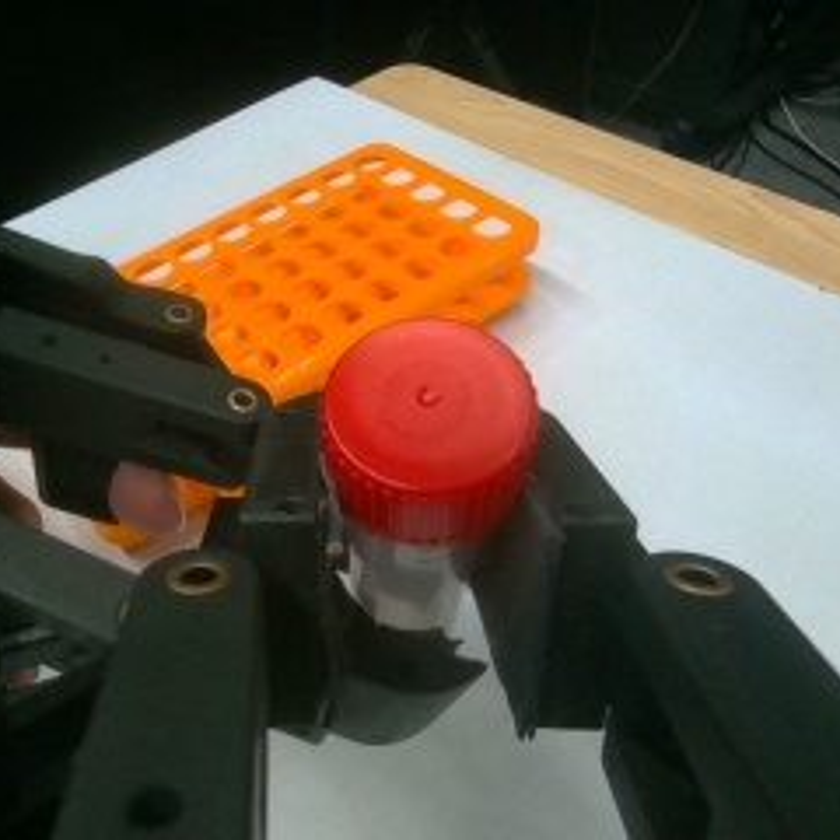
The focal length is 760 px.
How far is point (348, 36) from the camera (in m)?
1.439
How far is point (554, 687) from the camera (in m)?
0.080
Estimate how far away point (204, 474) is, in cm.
13.7
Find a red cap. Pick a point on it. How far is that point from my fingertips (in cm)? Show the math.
Where the fingertips would meet: at (387, 477), depth ≈ 11.2 cm
Red cap: at (428, 414), depth ≈ 8.2 cm
Forward = object depth − fingertip depth = 8.2 − 11.2 = -3.0 cm
Right of the fingertips ≈ 0.2 cm
Down from the fingertips ≈ -0.9 cm
Distance = √(forward² + right² + down²) = √((-3.0)² + 0.2² + (-0.9)²) = 3.1 cm
